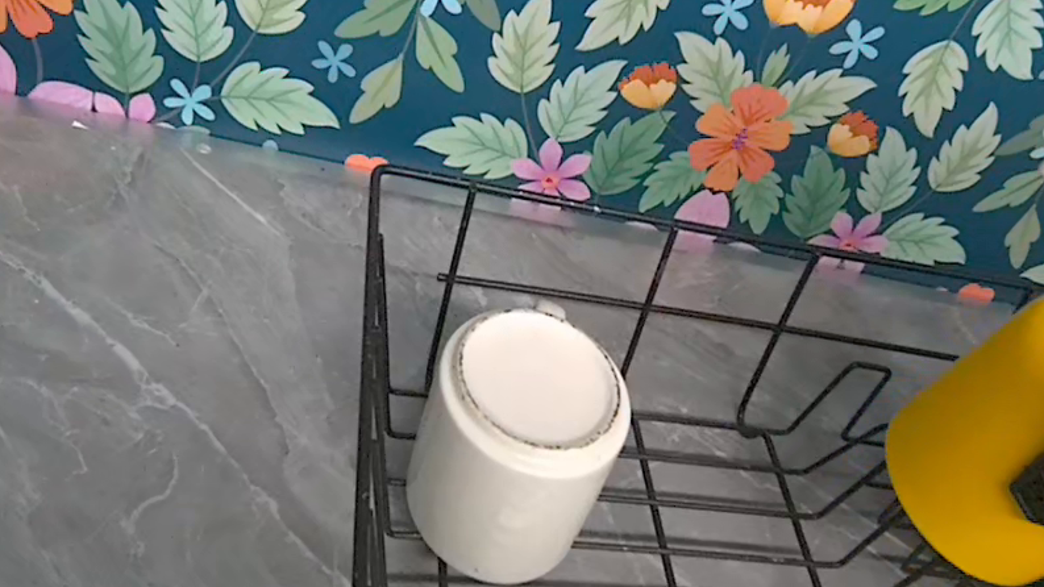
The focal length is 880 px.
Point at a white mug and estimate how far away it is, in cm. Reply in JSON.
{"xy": [531, 408], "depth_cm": 35.7}
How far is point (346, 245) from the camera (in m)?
0.545
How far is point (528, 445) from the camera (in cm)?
34.6
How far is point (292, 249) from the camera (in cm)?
52.9
